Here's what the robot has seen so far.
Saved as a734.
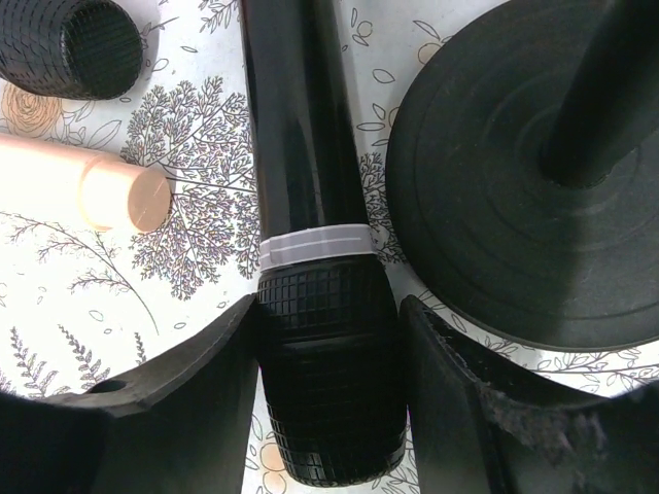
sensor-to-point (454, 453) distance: 7.9 cm
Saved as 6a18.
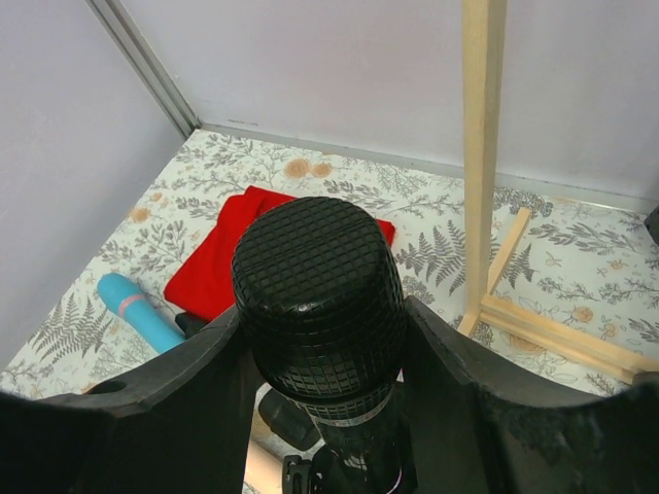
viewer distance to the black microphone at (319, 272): 10.2 cm
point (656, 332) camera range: 41.3 cm
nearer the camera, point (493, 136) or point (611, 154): point (493, 136)
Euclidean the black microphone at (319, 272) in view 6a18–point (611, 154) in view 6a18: 49.6 cm
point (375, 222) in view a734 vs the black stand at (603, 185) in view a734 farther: point (375, 222) in view a734
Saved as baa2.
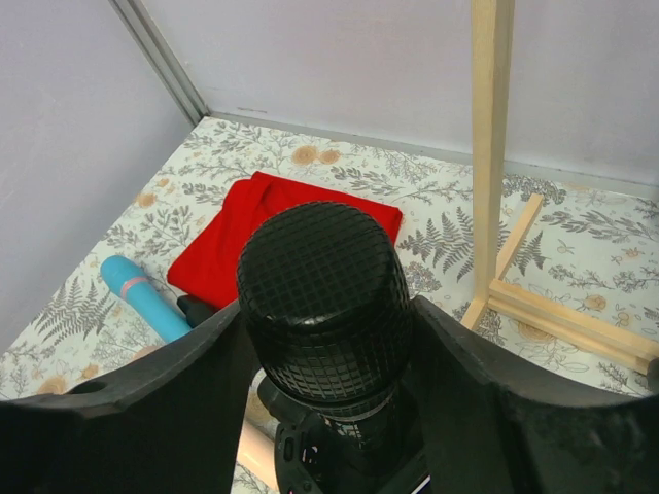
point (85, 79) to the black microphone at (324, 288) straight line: 67.2 cm
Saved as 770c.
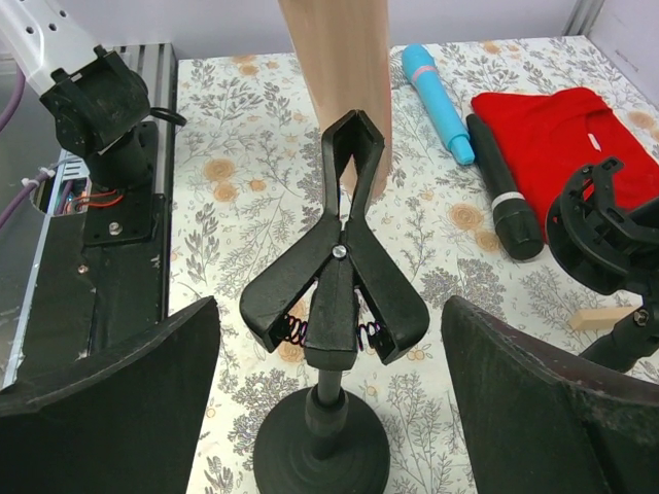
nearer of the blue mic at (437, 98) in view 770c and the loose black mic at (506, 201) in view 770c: the loose black mic
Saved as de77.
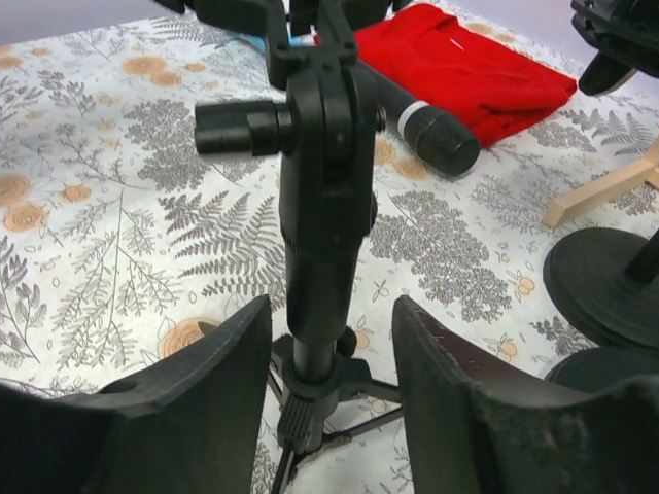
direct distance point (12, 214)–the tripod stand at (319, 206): 32.7 cm
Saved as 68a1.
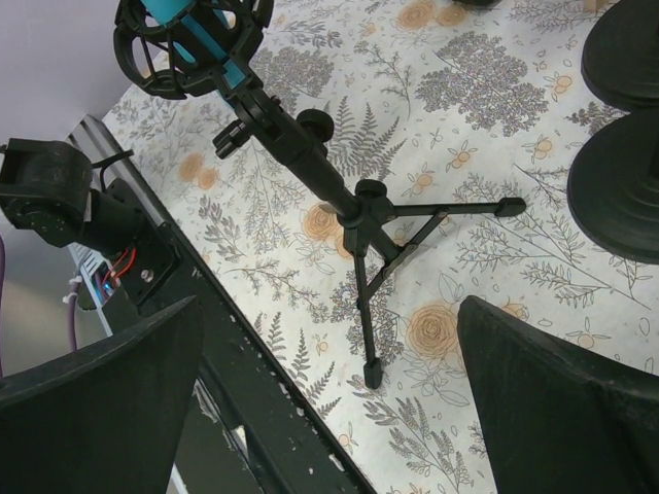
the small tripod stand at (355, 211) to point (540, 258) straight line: 13.7 cm
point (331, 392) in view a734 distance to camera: 11.8 cm
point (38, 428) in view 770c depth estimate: 5.9 cm
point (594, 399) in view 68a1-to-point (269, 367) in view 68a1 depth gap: 30.6 cm
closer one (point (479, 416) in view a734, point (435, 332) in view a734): point (479, 416) in view a734
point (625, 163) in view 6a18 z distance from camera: 47.6 cm
